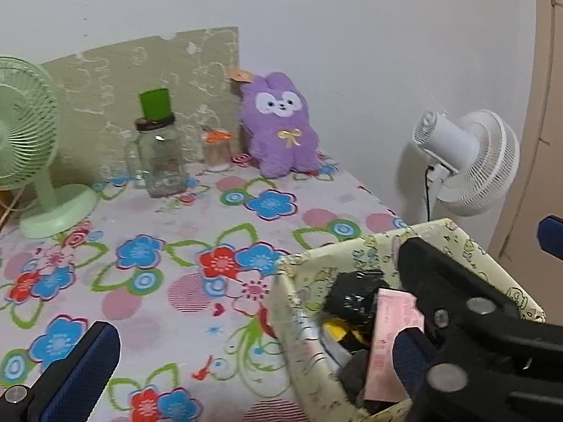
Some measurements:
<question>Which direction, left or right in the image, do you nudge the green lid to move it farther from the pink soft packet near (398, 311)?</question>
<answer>left</answer>
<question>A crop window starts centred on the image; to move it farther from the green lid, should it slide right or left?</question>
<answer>right</answer>
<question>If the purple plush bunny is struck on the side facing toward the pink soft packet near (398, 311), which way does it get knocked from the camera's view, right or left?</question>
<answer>left</answer>
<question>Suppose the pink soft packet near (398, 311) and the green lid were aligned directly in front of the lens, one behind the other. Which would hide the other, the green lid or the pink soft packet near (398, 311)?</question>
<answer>the pink soft packet</answer>
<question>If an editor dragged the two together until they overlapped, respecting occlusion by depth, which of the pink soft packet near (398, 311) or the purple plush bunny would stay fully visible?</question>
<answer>the pink soft packet</answer>
